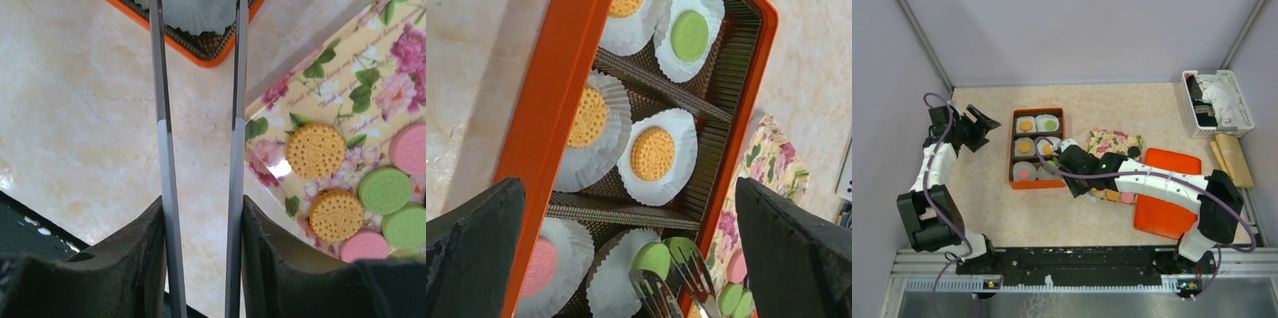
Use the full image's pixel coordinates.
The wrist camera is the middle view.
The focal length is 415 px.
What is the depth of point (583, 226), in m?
0.31
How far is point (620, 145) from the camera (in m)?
0.33
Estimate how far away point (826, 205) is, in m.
0.76
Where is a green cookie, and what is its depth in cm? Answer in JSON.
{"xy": [652, 259], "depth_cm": 36.3}
